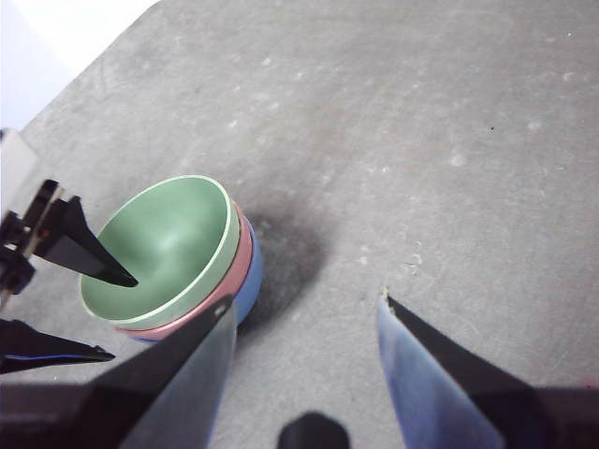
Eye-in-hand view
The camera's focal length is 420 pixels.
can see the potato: N
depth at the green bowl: 44 centimeters
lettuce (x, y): Not in view
